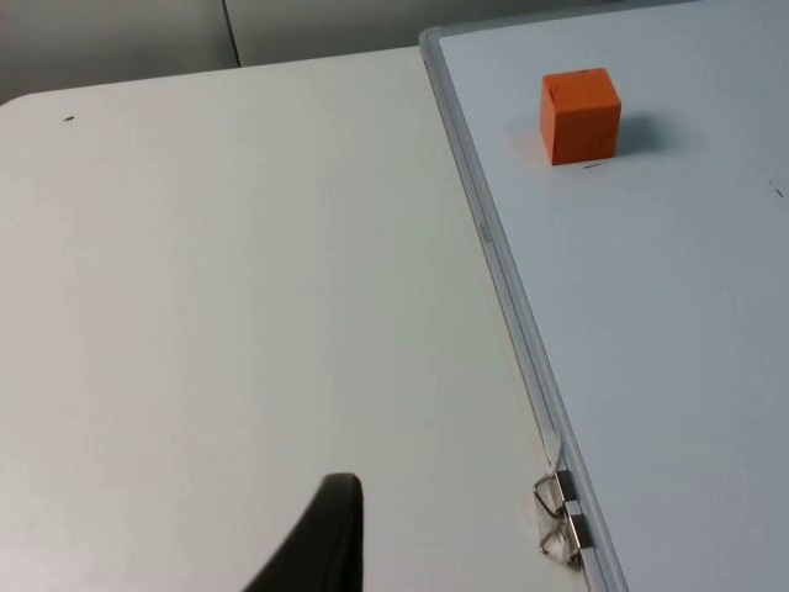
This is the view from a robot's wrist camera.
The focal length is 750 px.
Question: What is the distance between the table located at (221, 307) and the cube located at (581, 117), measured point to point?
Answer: 30.1 cm.

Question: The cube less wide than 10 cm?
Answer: Yep.

